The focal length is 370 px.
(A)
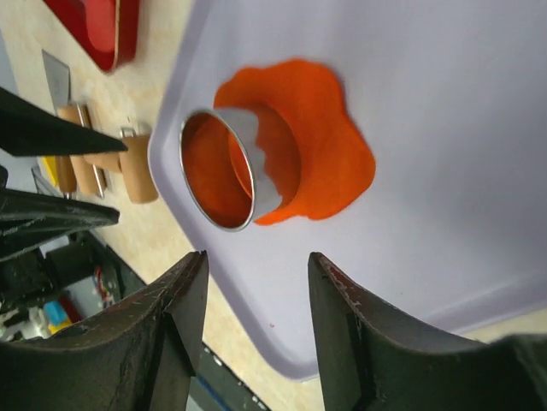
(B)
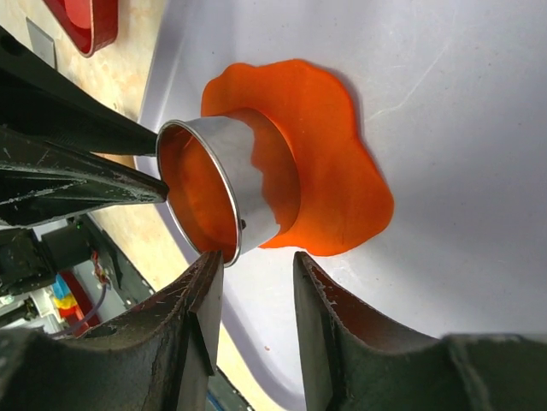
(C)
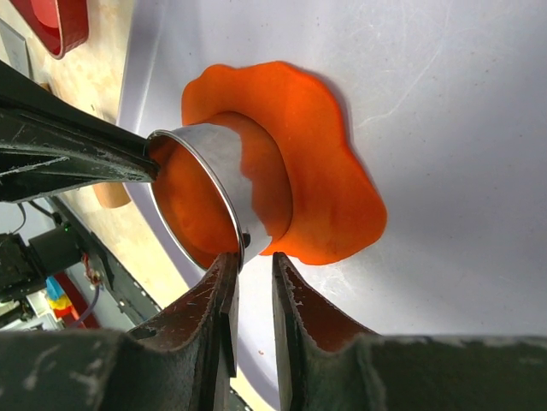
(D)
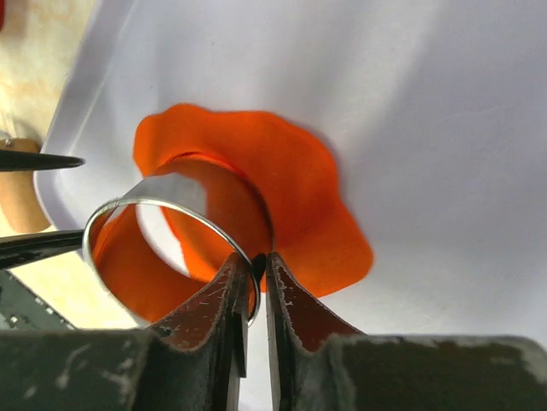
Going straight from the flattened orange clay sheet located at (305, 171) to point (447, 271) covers 6 cm.
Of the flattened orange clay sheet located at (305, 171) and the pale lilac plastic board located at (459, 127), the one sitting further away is the flattened orange clay sheet.
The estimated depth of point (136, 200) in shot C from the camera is 29 cm.
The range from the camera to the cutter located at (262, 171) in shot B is 15 cm.
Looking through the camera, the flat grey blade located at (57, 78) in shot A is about 47 cm away.
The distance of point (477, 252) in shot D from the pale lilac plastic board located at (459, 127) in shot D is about 4 cm.
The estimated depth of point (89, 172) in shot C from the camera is 17 cm.
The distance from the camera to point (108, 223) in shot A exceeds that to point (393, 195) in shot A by 4 cm.
